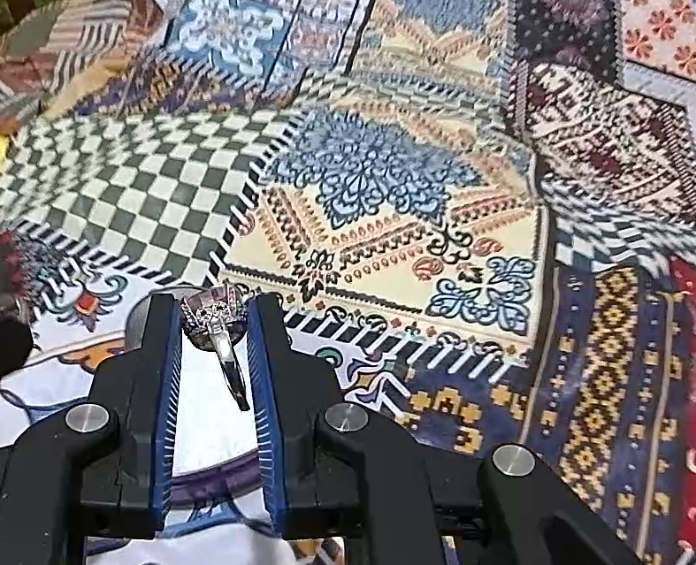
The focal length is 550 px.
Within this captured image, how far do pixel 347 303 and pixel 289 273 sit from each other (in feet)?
0.123

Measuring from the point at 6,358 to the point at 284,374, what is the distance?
0.299ft

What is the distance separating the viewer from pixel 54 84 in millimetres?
809

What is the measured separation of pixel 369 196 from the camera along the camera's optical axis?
0.305m

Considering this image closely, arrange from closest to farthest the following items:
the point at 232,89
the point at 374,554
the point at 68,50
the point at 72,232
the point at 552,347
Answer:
the point at 374,554 → the point at 552,347 → the point at 72,232 → the point at 232,89 → the point at 68,50

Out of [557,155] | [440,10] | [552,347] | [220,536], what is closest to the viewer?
[220,536]

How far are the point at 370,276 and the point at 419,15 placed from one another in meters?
0.436

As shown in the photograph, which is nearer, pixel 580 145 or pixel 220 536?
pixel 220 536

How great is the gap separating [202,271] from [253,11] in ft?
1.328

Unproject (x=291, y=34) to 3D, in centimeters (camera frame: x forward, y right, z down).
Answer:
(57.7, -5.7, -28.2)

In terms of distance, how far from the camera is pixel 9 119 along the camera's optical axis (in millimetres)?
697

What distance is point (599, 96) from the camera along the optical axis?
0.525 m

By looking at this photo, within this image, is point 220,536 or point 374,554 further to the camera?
point 220,536

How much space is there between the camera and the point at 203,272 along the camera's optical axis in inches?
11.86

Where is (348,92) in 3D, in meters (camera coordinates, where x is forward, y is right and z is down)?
(0.449, 0.004, -0.160)

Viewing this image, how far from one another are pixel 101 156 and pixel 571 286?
316 millimetres

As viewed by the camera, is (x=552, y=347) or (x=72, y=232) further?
(x=72, y=232)

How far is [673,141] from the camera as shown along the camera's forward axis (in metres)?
0.504

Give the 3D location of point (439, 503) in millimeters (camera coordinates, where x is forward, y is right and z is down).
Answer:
(73, 14, 31)

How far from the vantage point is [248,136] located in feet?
1.137

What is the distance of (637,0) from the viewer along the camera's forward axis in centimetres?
56.1

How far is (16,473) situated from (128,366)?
0.102 feet

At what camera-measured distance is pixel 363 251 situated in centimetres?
28.5
